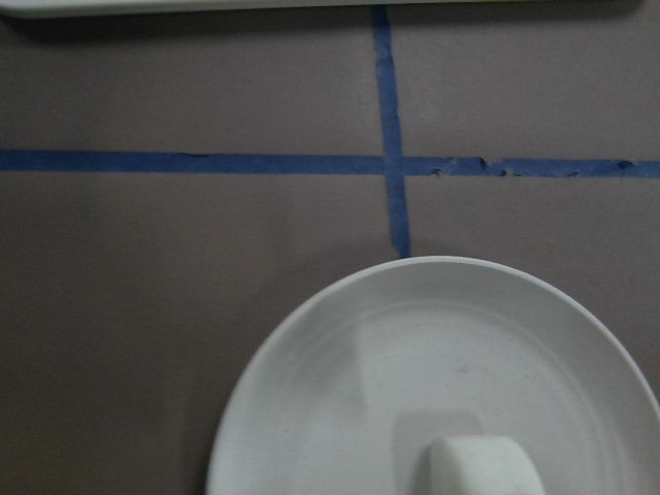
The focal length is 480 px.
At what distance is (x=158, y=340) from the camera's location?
0.212m

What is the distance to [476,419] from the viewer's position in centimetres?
22.2

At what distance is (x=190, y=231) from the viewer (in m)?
0.223

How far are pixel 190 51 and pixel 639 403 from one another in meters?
0.270

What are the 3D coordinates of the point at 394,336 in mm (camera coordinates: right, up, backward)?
(30, -40, -223)

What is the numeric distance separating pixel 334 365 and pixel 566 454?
0.386 ft

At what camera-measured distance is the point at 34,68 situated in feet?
0.742

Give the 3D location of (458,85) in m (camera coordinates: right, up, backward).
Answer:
(0.069, 0.089, -0.258)

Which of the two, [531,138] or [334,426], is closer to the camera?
[334,426]

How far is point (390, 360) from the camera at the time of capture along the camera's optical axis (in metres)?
0.221

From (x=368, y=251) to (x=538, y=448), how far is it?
0.398ft

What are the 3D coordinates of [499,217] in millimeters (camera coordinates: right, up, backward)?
(87, 17, -247)

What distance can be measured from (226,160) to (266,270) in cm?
5.7

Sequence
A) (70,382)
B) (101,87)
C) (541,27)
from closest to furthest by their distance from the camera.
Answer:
(70,382)
(101,87)
(541,27)

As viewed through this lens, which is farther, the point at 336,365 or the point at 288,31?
the point at 288,31

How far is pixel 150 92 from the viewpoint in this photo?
0.762 ft

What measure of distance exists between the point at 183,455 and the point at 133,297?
0.235 ft

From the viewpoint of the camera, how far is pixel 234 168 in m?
0.231

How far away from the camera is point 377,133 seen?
24.6 cm

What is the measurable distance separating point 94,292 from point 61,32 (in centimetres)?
12.8

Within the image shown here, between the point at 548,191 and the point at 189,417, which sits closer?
the point at 189,417

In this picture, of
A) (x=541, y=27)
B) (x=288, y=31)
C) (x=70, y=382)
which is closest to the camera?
(x=70, y=382)

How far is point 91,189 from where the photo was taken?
22.0cm
